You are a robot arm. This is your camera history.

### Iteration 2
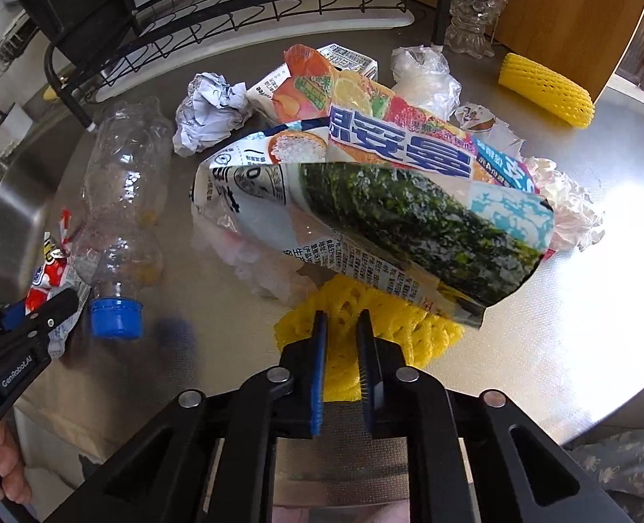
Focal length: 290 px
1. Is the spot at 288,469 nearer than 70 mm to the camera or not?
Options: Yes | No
No
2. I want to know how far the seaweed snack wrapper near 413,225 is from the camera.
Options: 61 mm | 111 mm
61 mm
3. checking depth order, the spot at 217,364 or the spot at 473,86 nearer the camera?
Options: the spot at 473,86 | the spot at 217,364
the spot at 217,364
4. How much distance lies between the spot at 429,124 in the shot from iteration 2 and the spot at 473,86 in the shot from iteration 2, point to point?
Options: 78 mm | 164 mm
164 mm
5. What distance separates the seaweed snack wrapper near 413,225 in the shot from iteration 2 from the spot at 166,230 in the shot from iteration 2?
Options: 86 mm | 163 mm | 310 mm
163 mm

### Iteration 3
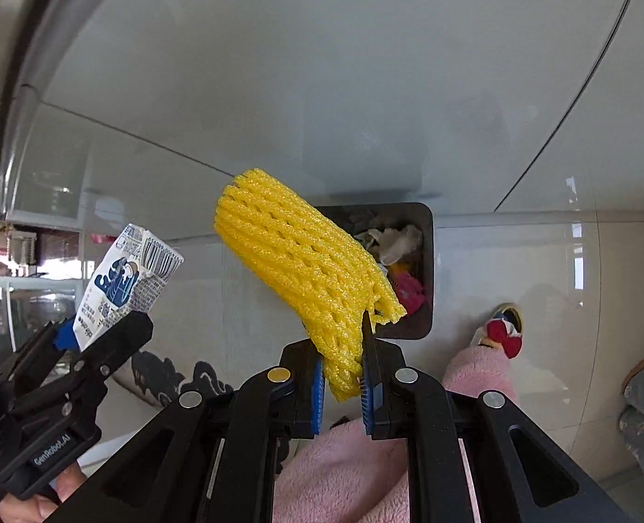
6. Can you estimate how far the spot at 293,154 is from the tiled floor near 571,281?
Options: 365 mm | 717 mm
717 mm
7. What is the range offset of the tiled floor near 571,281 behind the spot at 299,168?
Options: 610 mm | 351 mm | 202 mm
202 mm
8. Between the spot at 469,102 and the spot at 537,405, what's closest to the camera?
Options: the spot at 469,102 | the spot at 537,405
the spot at 469,102
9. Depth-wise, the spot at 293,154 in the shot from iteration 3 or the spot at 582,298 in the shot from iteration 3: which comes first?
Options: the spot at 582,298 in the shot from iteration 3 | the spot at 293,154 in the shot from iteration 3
the spot at 293,154 in the shot from iteration 3
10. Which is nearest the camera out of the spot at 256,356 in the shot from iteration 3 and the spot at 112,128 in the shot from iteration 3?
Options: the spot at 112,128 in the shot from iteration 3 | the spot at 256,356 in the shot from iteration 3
the spot at 112,128 in the shot from iteration 3
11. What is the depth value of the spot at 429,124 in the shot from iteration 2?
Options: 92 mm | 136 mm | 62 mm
92 mm
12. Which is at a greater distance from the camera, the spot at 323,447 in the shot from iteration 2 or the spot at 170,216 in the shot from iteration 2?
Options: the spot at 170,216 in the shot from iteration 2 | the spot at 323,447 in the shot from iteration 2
the spot at 170,216 in the shot from iteration 2
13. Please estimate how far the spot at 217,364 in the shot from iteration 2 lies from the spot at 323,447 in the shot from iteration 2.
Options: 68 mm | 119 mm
68 mm
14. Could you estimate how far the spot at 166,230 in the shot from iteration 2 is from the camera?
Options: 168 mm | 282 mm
168 mm
